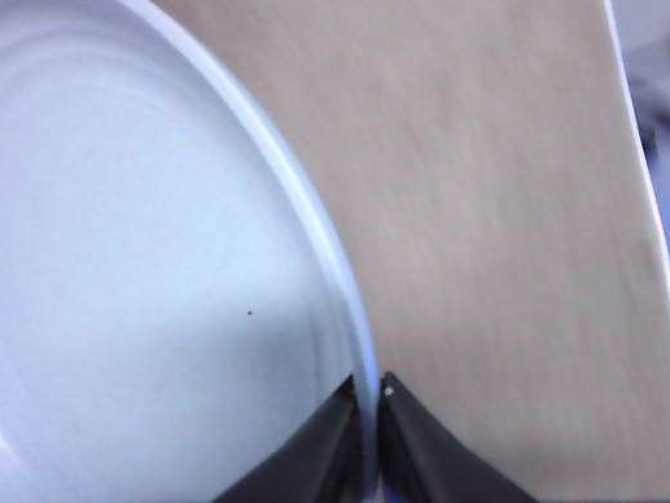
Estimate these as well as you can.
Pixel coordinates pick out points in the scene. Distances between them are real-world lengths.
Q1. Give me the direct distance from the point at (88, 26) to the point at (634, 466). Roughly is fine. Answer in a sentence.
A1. I get 28 cm.

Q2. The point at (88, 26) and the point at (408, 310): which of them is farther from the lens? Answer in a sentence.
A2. The point at (408, 310) lies farther out.

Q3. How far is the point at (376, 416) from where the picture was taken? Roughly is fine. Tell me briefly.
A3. 11 cm.

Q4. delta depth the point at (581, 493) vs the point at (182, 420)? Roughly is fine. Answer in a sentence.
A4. It's 11 cm deeper.

